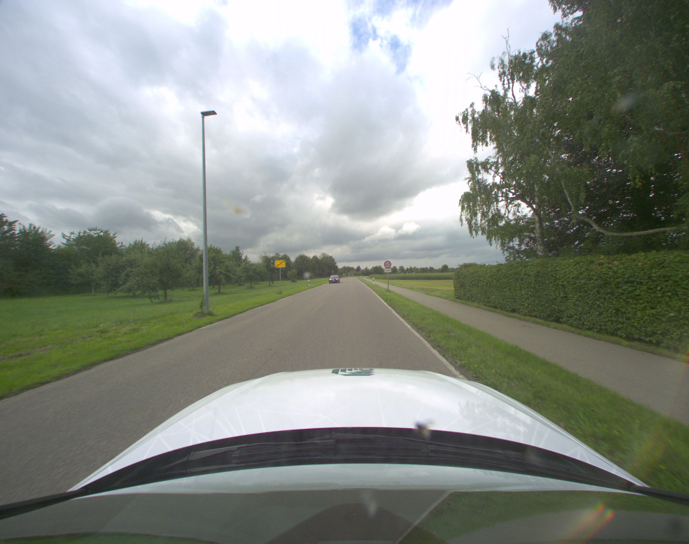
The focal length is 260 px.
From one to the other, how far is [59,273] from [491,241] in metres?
57.6

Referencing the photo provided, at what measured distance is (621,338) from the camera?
281 inches

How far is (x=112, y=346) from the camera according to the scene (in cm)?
597

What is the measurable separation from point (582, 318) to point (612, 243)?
3711 millimetres

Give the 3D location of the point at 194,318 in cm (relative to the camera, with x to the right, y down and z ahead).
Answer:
(-585, 178, 972)

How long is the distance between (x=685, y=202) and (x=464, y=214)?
35.5 ft

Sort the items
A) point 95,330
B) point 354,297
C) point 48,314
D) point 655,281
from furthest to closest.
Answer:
1. point 48,314
2. point 354,297
3. point 95,330
4. point 655,281

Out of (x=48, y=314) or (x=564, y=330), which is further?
(x=48, y=314)

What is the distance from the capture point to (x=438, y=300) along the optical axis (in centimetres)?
1875

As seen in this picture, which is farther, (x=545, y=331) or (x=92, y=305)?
(x=92, y=305)

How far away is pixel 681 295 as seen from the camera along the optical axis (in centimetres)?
566

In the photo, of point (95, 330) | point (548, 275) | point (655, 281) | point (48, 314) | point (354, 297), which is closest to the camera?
point (655, 281)

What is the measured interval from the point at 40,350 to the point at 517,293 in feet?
51.5

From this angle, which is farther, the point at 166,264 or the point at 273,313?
the point at 166,264

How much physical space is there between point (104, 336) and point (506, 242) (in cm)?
1848

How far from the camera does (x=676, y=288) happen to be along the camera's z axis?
5766 millimetres

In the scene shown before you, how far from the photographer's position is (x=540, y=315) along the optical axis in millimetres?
10190

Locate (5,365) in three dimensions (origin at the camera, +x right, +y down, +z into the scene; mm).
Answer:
(-6761, 1845, 5063)

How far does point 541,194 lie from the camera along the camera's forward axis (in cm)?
900

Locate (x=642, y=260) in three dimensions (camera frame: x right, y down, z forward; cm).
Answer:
(762, -24, 670)

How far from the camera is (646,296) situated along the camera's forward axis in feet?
20.9

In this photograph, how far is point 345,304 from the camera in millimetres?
12437

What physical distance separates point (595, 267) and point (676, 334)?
258 centimetres
